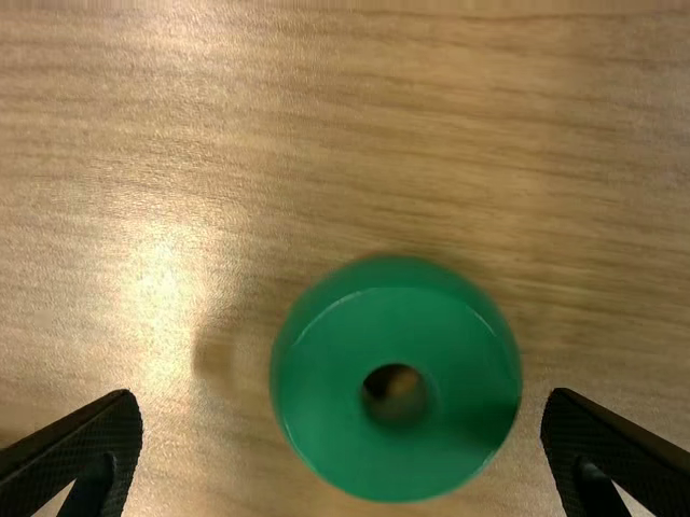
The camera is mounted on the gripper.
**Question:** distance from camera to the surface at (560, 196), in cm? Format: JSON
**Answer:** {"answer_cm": 9.9}

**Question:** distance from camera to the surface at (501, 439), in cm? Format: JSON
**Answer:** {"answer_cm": 9.0}

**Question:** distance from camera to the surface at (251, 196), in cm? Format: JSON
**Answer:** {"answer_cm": 10.3}

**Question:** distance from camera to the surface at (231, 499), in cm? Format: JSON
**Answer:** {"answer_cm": 11.8}

